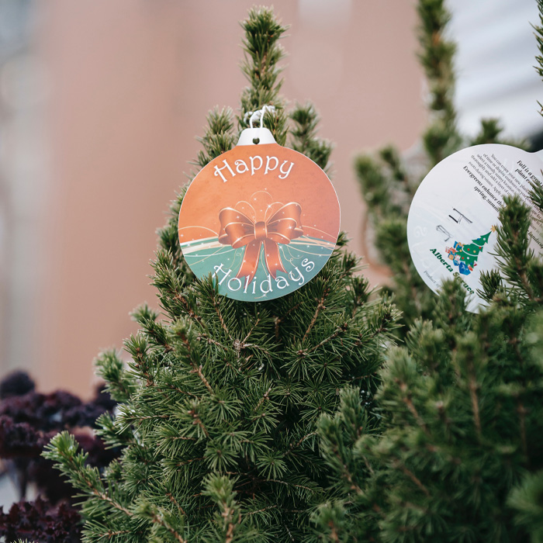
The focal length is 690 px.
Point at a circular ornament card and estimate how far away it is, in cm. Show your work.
Pixel: (258, 219)
Edges: (219, 292), (295, 151)
Size in the image = sqrt((295 - 219)**2 + (292 - 151)**2) = 160 px
Actual size ~ 9.0 cm
Distance = focal length * actual size / size in the image = 690 * 9.0 / 160 = 38.8 cm
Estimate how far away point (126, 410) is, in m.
0.384
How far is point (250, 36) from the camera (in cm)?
42.0
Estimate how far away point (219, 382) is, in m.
0.358
